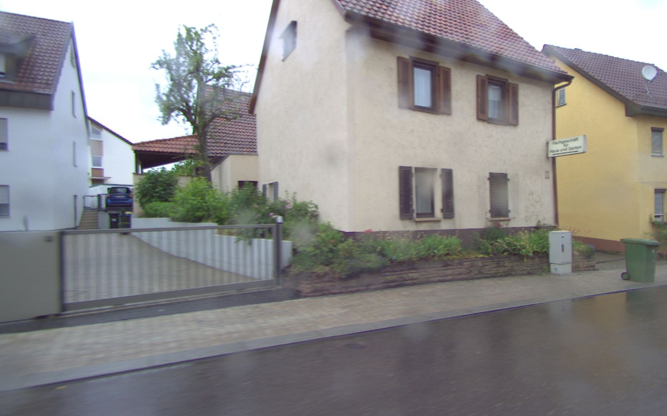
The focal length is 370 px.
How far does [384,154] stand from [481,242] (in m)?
3.40

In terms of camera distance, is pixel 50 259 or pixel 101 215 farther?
pixel 101 215

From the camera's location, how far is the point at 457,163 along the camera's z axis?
9995 millimetres

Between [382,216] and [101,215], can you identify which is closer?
[382,216]

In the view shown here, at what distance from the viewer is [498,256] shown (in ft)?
30.7

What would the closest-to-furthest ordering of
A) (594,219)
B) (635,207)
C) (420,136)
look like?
(420,136) → (635,207) → (594,219)

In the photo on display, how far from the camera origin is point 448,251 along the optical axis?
8.74 meters

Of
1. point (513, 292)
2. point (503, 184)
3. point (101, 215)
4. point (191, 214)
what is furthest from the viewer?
point (101, 215)

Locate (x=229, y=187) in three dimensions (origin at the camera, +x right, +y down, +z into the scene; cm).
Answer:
(-405, -78, 1448)

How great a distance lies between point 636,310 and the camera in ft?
30.0

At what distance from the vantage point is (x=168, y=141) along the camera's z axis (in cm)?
1915

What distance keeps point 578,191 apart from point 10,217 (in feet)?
83.6

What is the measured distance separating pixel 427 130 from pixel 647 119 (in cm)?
1172

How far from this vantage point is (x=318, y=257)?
727 centimetres

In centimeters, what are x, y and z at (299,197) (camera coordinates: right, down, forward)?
(-100, -29, 1076)

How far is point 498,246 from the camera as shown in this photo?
949 centimetres

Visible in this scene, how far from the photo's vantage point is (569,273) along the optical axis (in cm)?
964

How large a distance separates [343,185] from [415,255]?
226 cm

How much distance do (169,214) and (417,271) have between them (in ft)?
31.5

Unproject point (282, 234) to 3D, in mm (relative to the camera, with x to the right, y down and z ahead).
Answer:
(-1138, 573, 8168)

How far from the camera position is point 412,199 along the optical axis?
9.39 m

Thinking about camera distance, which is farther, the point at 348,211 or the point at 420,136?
the point at 420,136

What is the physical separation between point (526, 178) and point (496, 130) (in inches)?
73.2
